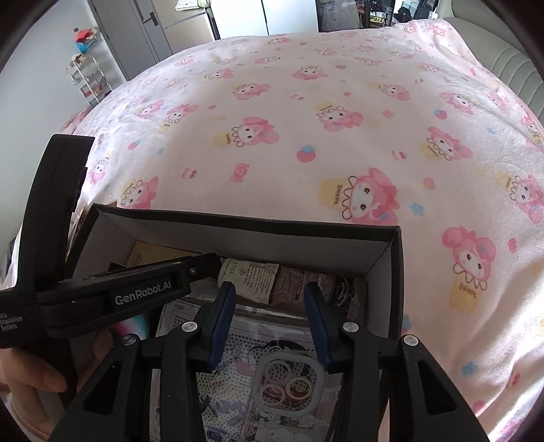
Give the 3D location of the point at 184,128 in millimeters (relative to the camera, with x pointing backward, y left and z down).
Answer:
(-347, 163, -202)

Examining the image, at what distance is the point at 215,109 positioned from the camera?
0.36 meters

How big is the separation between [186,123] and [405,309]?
1.497 feet

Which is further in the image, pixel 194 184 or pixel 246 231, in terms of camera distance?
pixel 194 184

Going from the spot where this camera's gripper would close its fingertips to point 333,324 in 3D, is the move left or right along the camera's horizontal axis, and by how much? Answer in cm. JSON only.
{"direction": "right", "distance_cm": 2.6}

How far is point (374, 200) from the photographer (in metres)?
0.21

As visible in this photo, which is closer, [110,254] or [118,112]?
[110,254]

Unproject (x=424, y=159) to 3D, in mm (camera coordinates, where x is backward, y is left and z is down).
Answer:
(-229, -225, -106)

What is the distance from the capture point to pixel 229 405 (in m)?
0.12

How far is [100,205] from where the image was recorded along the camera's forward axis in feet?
0.58

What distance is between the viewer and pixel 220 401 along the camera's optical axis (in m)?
0.13

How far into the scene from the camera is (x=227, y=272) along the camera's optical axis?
0.583ft

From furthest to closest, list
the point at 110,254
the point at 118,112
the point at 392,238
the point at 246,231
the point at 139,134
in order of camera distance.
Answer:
the point at 118,112 → the point at 139,134 → the point at 110,254 → the point at 246,231 → the point at 392,238

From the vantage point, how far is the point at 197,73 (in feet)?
1.60

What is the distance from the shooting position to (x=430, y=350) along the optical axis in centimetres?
13.4

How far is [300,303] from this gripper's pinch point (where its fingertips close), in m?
0.04

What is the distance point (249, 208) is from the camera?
24.5 centimetres

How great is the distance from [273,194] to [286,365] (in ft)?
0.61

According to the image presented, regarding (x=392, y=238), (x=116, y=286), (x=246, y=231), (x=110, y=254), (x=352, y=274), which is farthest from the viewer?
(x=110, y=254)

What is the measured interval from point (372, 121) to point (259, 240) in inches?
11.70

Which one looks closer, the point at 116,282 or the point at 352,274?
the point at 116,282

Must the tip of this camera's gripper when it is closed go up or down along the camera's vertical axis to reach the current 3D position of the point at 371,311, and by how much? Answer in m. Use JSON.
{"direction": "down", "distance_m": 0.021}

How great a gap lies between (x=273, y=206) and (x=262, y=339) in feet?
0.48

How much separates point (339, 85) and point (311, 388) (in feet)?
1.66

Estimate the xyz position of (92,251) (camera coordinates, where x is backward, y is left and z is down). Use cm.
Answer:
(-18.6, 21.3, 2.3)

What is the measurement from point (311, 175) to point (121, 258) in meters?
0.28

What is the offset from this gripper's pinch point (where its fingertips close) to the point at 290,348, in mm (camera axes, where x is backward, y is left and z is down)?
(-12, -15, 51)
